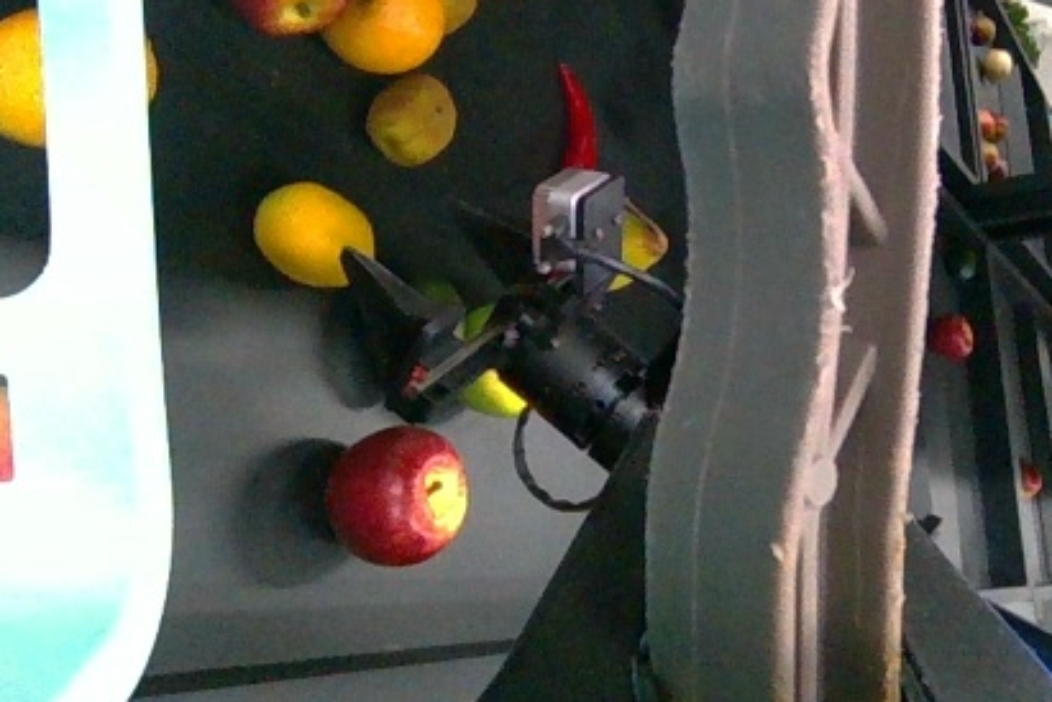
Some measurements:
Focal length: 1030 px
The width of the lemon is 6.1 cm.
